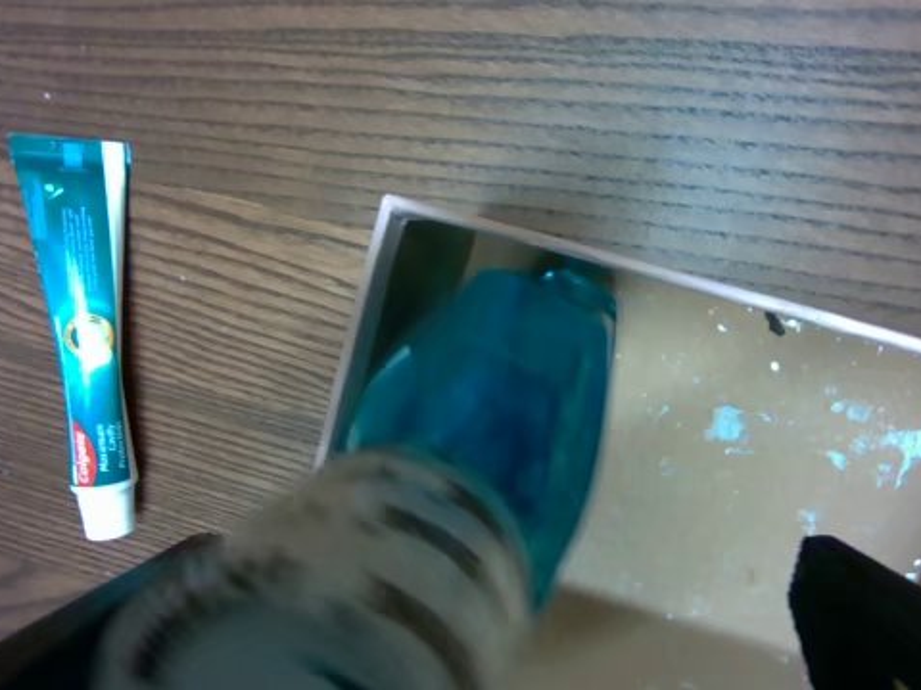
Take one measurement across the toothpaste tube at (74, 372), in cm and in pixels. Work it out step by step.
Physical size: about 12.7 cm
Edges: (69, 139), (78, 499)
Size in the image = sqrt((78 - 69)^2 + (499 - 139)^2) = 360 px
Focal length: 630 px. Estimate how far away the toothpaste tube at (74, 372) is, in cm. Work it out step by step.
Distance = focal length * physical size / size in the image = 630 * 12.7 / 360 = 22.2 cm
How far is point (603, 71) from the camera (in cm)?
20.4
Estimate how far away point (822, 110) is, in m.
0.198
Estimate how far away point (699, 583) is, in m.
0.223
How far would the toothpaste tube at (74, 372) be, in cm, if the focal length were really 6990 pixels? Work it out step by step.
Distance = focal length * physical size / size in the image = 6990 * 12.7 / 360 = 246.6 cm
